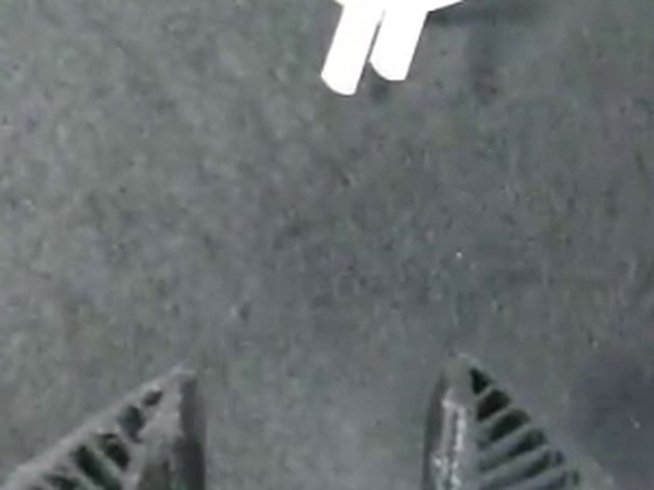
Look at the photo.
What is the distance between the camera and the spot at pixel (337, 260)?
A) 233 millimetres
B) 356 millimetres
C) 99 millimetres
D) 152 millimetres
D
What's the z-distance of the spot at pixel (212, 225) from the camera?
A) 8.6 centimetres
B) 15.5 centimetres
B
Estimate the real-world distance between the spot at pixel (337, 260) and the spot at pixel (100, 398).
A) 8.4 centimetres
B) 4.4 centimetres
B
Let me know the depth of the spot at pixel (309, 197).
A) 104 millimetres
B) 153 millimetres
B
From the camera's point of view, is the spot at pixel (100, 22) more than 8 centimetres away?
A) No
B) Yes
B
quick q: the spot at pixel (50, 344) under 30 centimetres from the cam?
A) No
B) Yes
B
